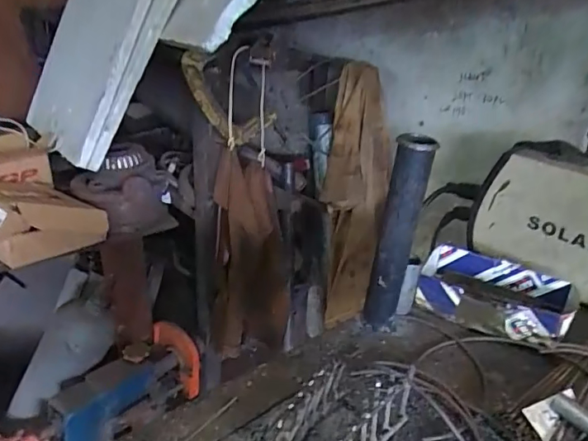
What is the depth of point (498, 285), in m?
0.779
